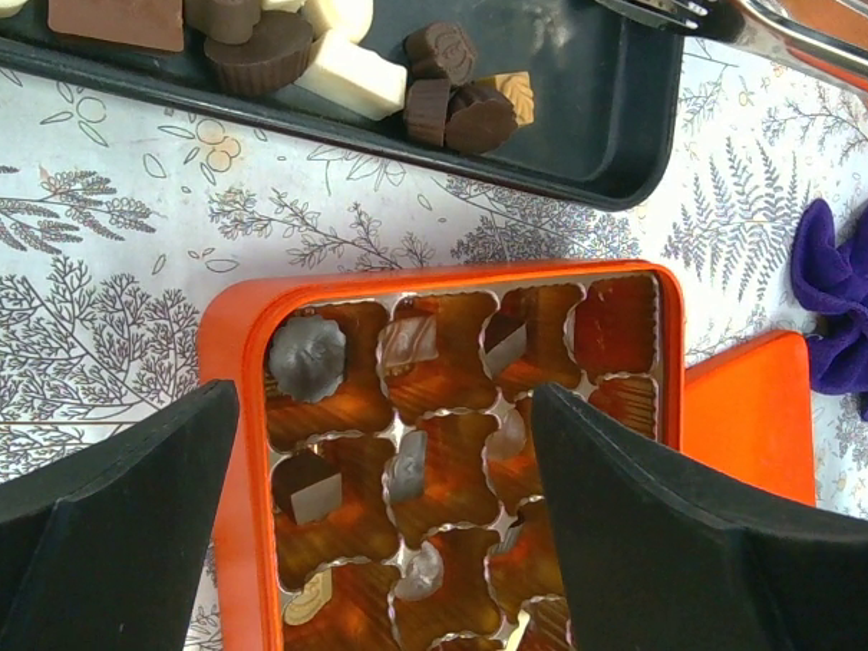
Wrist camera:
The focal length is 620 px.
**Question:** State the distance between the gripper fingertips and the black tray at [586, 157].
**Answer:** 19.8 centimetres.

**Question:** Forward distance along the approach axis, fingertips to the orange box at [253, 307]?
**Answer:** 3.3 centimetres.

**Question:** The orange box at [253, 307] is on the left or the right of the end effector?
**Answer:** Left.

